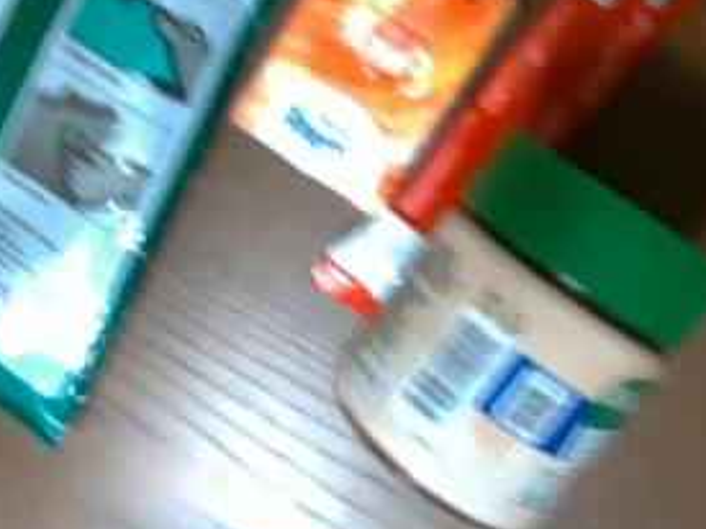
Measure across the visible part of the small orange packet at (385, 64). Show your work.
Real size ≈ 5.2 cm
Opposite edges: (296, 3), (447, 106)
Apparent size = √((447 − 296)² + (106 − 3)²) = 183 px
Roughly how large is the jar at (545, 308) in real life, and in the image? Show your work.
Real size ≈ 8.0 cm
Opposite edges: (417, 481), (625, 201)
Apparent size = √((625 − 417)² + (481 − 201)²) = 349 px
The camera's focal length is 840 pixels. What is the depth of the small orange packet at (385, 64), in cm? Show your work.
Depth = focal length × real size ÷ apparent size = 840 × 5.2 ÷ 183 = 23.9 cm
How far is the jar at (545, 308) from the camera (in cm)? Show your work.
Depth = focal length × real size ÷ apparent size = 840 × 8.0 ÷ 349 = 19.3 cm
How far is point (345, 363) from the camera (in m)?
0.217
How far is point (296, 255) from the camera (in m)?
0.270
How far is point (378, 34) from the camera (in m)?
0.232
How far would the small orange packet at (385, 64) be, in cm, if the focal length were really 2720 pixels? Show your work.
Depth = focal length × real size ÷ apparent size = 2720 × 5.2 ÷ 183 = 77.3 cm
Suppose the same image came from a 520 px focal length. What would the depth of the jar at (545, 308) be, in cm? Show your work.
Depth = focal length × real size ÷ apparent size = 520 × 8.0 ÷ 349 = 11.9 cm
